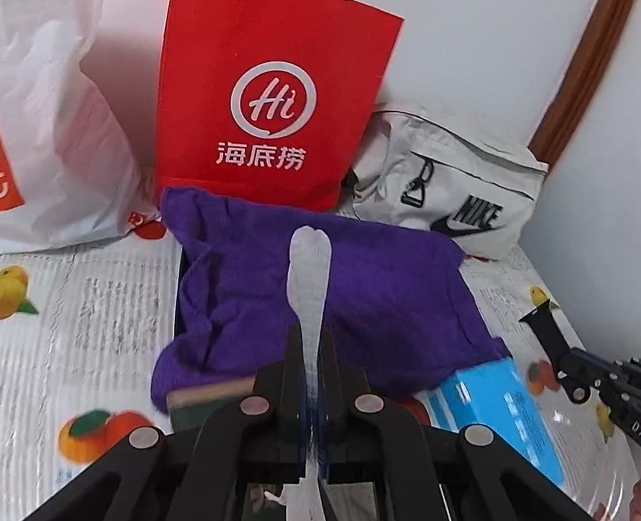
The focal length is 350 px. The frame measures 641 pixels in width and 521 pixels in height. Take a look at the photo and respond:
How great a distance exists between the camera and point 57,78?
0.172m

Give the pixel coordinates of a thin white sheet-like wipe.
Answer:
(309, 283)

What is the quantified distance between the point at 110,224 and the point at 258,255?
6.41 inches

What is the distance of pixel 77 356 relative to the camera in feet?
0.792

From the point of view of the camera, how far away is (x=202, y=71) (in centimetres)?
27.6

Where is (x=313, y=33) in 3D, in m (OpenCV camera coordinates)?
(-0.005, -0.209, 0.277)

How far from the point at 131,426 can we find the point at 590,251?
0.800 meters

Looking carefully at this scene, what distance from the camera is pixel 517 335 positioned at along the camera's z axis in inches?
17.18

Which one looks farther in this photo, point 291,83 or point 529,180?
point 529,180

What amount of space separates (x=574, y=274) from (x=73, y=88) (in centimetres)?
85.6

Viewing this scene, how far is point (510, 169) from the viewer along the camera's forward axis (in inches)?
18.73

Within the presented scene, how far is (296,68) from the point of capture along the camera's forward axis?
11.81 inches

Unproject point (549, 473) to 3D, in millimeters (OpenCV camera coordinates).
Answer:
(214, 200, 233)

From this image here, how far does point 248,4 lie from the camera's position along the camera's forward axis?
0.241m

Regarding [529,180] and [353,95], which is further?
[529,180]

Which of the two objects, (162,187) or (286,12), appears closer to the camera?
(286,12)

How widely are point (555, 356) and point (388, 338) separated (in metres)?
0.176

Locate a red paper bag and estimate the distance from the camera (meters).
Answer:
[273,99], 0.318 meters

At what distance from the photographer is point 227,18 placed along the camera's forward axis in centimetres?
24.5

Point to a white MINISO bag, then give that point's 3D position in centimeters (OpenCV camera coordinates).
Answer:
[20, 104], at (-20.9, -10.7, 16.2)

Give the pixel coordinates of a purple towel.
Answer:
(330, 300)
